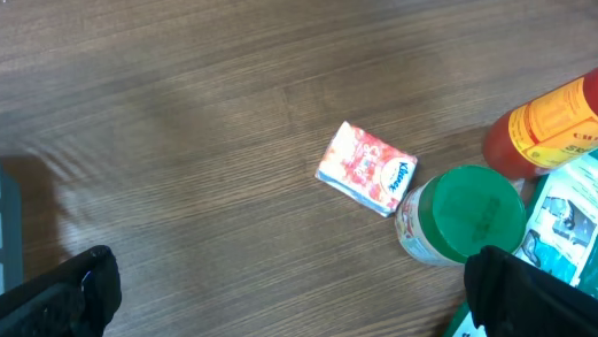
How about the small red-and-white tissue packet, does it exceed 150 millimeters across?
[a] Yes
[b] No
b
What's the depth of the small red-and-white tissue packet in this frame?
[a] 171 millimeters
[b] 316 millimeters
b
